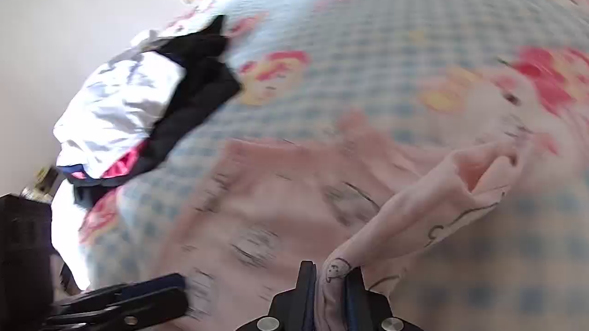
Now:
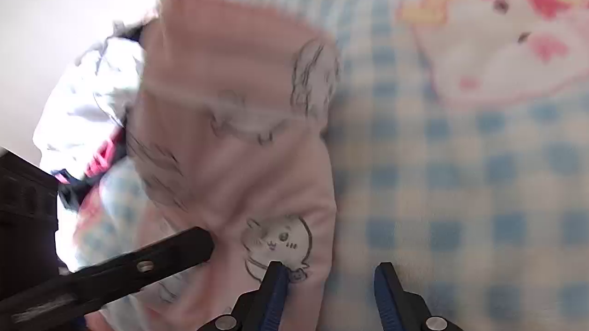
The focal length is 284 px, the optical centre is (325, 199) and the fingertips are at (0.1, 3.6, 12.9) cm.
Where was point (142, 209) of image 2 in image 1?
[166, 228]
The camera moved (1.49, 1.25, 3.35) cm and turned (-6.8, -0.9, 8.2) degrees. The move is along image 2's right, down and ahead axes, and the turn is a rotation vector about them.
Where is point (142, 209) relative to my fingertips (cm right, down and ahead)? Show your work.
Match in image 1: (166, 228)
Lens distortion: too large to triangulate
Estimated depth ≈ 21.5 cm
Right of the camera ≈ -16.4 cm
Down from the camera ≈ 1.0 cm
Offset = (right, down, depth) - fingertips = (-16.4, 1.0, 21.5) - (0.1, 3.6, 12.9) = (-16.5, -2.6, 8.6) cm
Between the fingers? no
